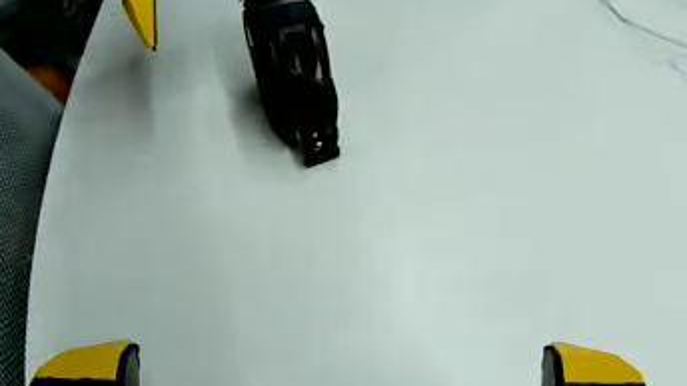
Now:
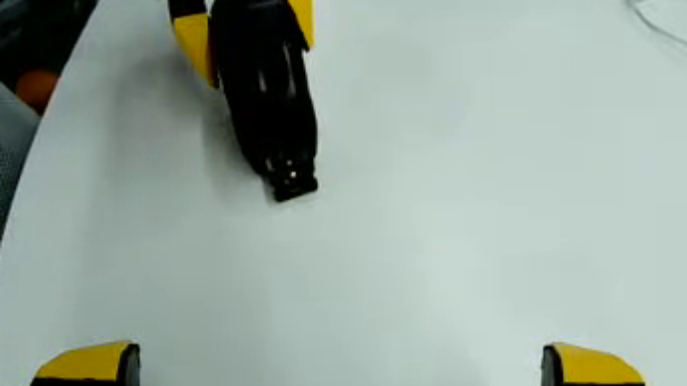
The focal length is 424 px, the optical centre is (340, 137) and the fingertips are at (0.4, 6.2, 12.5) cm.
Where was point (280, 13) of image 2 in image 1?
[302, 8]
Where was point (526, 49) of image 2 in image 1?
[508, 40]
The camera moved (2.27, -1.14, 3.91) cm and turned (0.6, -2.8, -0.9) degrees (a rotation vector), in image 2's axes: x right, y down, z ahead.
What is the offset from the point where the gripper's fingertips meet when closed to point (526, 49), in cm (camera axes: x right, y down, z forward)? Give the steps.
Same point in image 1: (508, 40)
Lens distortion: too large to triangulate
Estimated depth ≈ 30.9 cm
Right of the camera ≈ 14.8 cm
Down from the camera ≈ -7.1 cm
Offset = (right, down, depth) - fingertips = (14.8, -7.1, 30.9) - (0.4, 6.2, 12.5) = (14.4, -13.3, 18.4) cm
Would closing now pinch that exact spot? no
